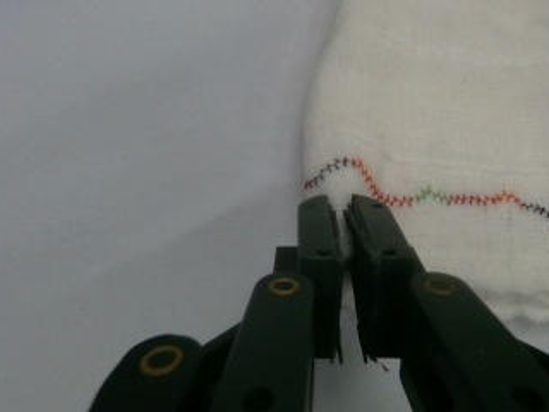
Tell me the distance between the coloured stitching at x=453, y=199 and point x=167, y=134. Just about 10 cm.
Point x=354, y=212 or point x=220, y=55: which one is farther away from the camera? point x=220, y=55
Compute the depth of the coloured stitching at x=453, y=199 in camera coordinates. Estimated at 11 cm.
